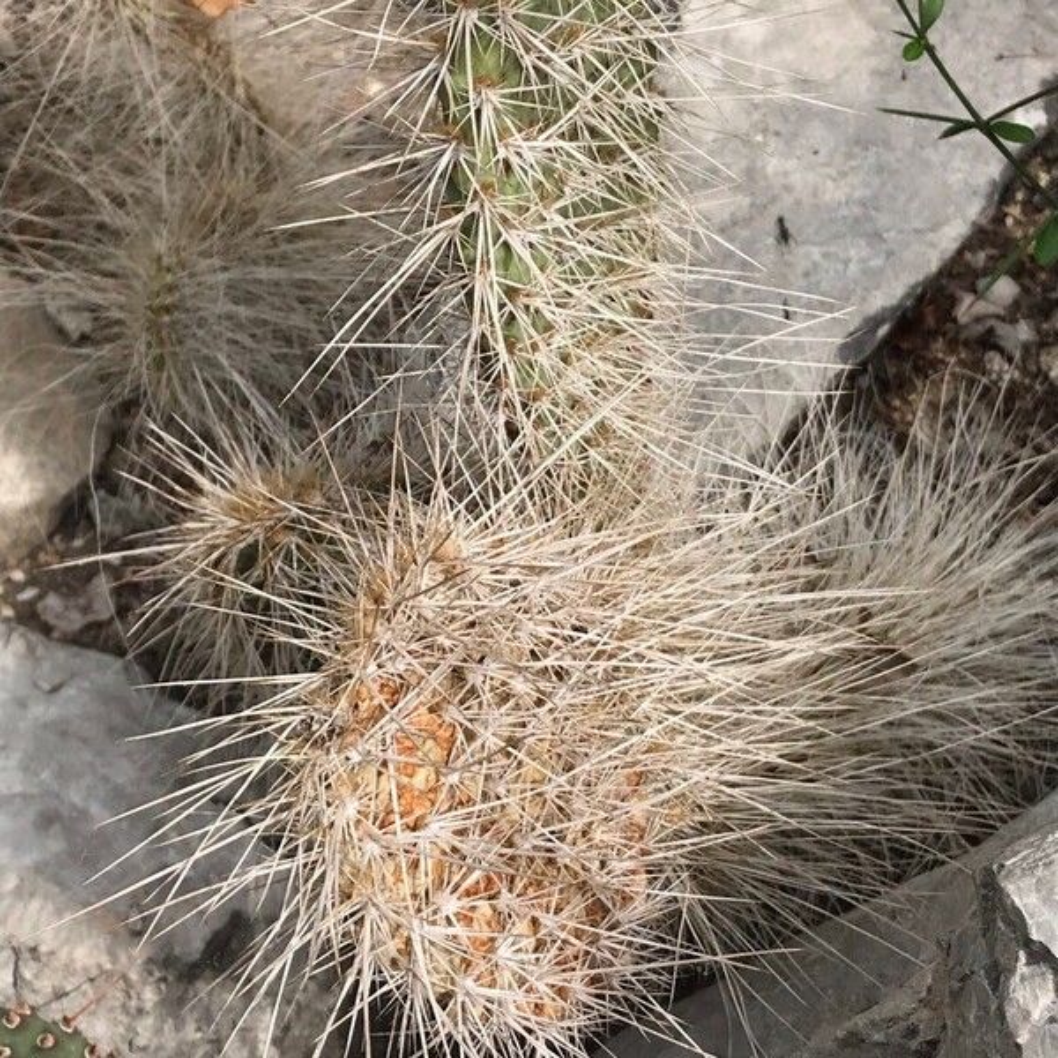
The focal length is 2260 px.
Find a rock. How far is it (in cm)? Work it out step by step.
Position in the image: (76, 607)
Edges: (41, 618), (110, 596)
Size in pixels = √((110 − 41)² + (618 − 596)²) = 72 px
Actual size ≈ 2.0 cm
Distance from the camera = focal length × actual size ÷ size in pixels = 2260 × 2.0 ÷ 72 = 62.8 cm
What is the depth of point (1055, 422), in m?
0.62
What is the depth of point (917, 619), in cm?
58.6
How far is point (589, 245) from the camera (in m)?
0.53
